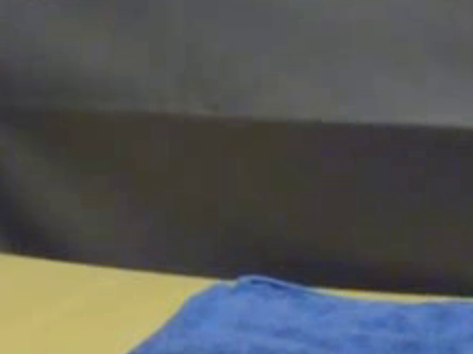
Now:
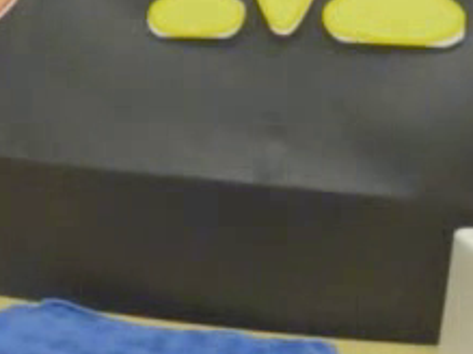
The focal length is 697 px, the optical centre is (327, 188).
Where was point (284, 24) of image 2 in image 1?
out of view
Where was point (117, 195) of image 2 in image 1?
[323, 151]
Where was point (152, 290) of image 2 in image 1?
[367, 258]
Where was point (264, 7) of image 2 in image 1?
out of view
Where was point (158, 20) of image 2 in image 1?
out of view
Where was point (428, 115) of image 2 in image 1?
out of view
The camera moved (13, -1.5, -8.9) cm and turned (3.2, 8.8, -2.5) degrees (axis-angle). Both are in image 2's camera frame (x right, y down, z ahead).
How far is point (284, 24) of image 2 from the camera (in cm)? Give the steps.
Match in image 1: out of view, so can't triangulate
Depth ≈ 74.6 cm
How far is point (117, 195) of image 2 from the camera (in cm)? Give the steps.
Match in image 1: (323, 151)
Lens distortion: too large to triangulate
Depth ≈ 76.2 cm
